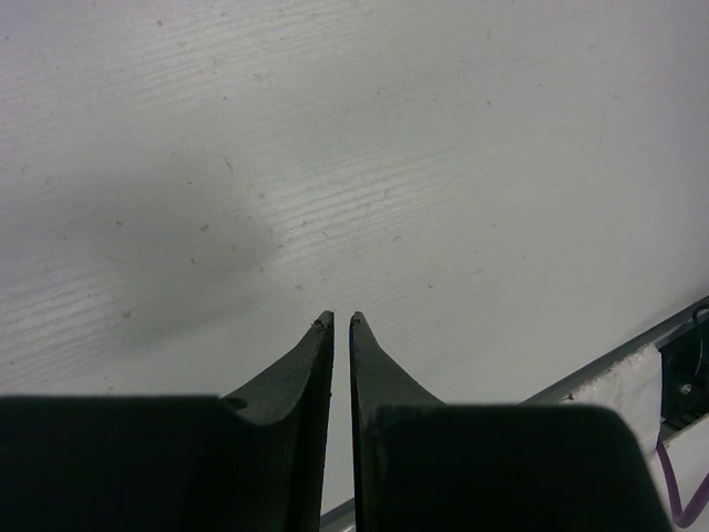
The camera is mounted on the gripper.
- Figure out whether the point at 75,120 or the point at 689,452 is nearer the camera. Format: JSON
- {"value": "point at 75,120"}
- What depth does the camera see the point at 327,500 at? Report lengths in centimetres. Format: JSON
- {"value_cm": 25.5}
- What's the distance to the point at 90,347 from the camera position? Report lengths in centimetres. Format: JSON
- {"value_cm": 18.2}
- how far is it the point at 689,452 to the point at 155,216
Report lengths in centimetres. Format: JSON
- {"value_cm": 48.8}
- Can you tell me whether the point at 550,290 or the point at 155,216 is closer to the camera? Format: JSON
- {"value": "point at 155,216"}
- Guess how far the point at 334,144 is from the lens. Report lengths in centimetres. Format: JSON
- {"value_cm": 19.7}
- What's the length of the vector from the point at 334,144 to the point at 550,290? Report lengths in centimetres. Format: JSON
- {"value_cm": 17.0}
